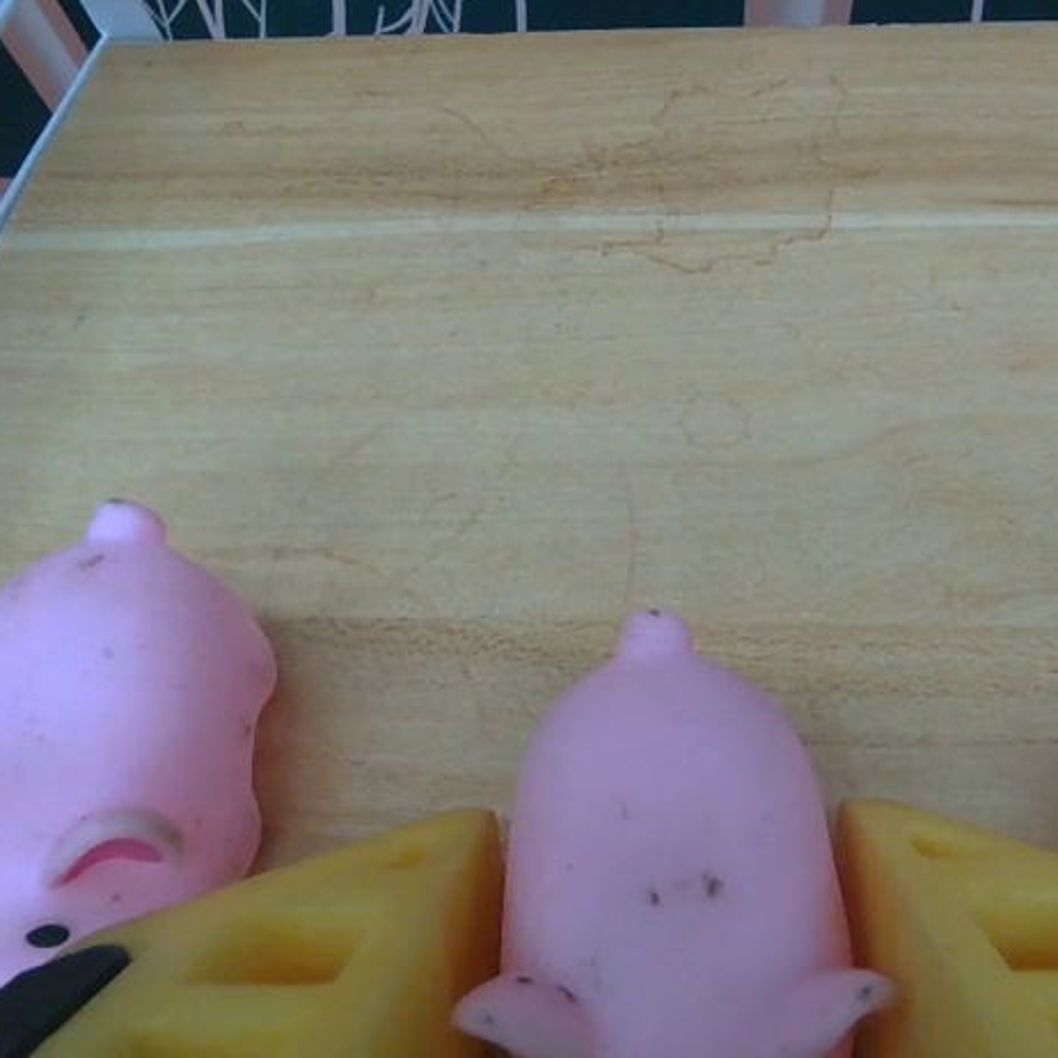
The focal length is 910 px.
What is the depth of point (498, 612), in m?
0.113
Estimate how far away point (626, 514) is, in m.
0.119
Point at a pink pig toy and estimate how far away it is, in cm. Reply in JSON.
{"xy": [674, 910], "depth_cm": 7.5}
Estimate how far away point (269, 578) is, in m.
0.117
